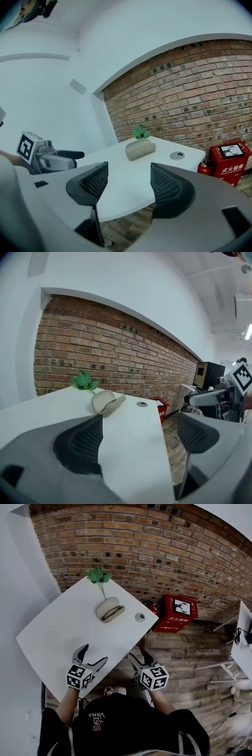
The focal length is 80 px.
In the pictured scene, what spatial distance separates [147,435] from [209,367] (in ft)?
4.334

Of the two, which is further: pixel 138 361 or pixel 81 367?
pixel 138 361

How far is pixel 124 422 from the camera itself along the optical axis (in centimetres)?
29.6

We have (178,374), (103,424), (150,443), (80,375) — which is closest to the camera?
(150,443)

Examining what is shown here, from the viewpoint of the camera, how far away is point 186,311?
84.3cm

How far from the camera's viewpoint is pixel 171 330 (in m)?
0.774

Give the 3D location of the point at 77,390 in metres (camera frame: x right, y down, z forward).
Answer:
(-0.322, 0.083, 0.504)

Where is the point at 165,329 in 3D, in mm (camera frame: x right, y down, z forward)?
(422, -558, 731)

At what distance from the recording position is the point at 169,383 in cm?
118.3

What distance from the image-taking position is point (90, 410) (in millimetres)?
343

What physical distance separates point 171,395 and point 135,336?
1.189 metres

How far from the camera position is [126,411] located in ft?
1.209

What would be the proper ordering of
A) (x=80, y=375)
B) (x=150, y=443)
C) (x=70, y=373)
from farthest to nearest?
(x=70, y=373) > (x=80, y=375) > (x=150, y=443)

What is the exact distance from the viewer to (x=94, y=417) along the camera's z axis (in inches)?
2.96

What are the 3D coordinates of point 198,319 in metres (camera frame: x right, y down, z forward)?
(1.570, -1.359, 1.073)

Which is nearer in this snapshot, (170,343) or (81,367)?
(81,367)

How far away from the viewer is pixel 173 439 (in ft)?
2.944

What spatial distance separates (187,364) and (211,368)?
630 millimetres

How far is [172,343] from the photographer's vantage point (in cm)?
102.3

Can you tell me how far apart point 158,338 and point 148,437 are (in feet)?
3.391

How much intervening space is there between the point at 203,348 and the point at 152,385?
193.0 centimetres

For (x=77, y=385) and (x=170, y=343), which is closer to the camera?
(x=77, y=385)

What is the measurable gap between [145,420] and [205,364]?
52.03 inches
